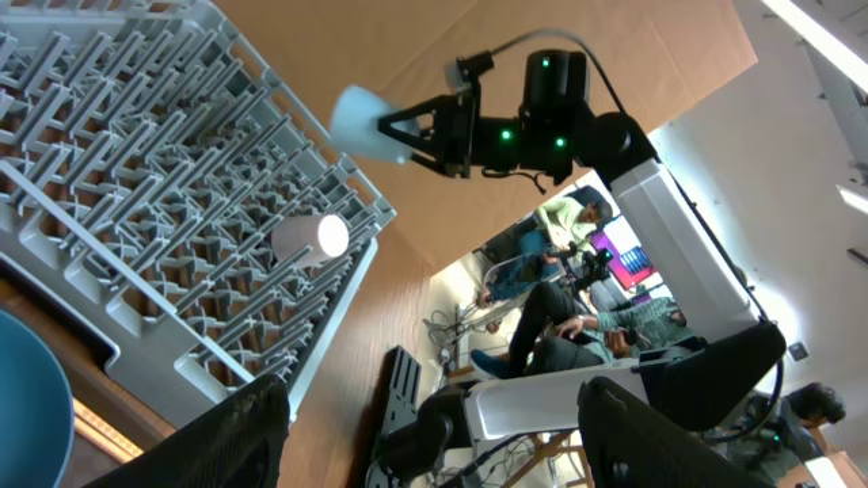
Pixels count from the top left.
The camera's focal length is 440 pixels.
finger alignment to the light-blue cup located at (37,422):
Left: 27.8 cm, down: 17.3 cm
